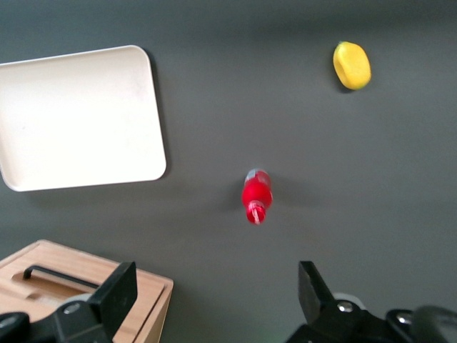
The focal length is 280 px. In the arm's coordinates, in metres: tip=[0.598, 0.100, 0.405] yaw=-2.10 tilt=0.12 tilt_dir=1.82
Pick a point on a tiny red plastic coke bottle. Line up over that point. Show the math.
Tiny red plastic coke bottle: pixel (255, 196)
Going straight down, the gripper lands at: (244, 156)
Gap right in the picture ≈ 0.023 m
Gap up in the picture ≈ -0.042 m
Picture right, in the arm's axes = (cos(yaw), sin(yaw)) = (cos(-2.10), sin(-2.10)) = (-0.505, -0.863)
Picture up, in the arm's axes = (-sin(yaw), cos(yaw)) = (0.863, -0.505)
Move = gap right * picture right + gap up * picture up = 0.023 * (-0.505, -0.863) + (-0.042) * (0.863, -0.505) = (-0.048, 0.001) m
New position = tip + move = (0.598, 0.100) + (-0.048, 0.001) = (0.550, 0.101) m
Distance to move = sqrt((-0.048)^2 + 0.001^2) = 0.048 m
Already lined up (within 0.02 m)? 0.048 >= 0.02, so no
